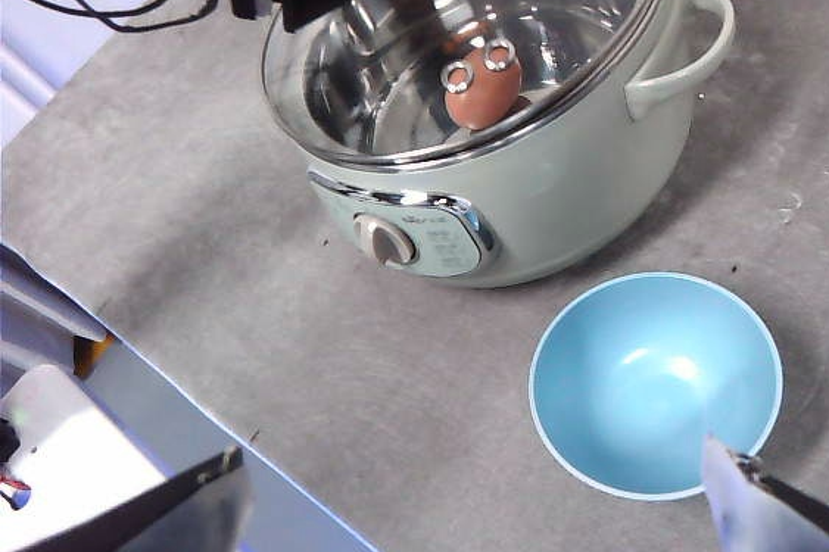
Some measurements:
Query: What's the sideways correction so the jaws line up with the lid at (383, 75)?
Result: Left 6.8cm
Query: What's the sideways correction so the jaws line up with the plate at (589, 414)?
Result: Right 6.0cm
Query: What's the sideways correction so the jaws line up with the steamer?
Result: Right 5.0cm
Query: Am I, at my fingertips, closer than 70cm to the reddish-brown egg? Reply YES or NO.
Result: YES
Query: In the picture from the camera on the wrist, what's the up/down difference between the lid and the gripper's direction line?
Result: Up 7.5cm
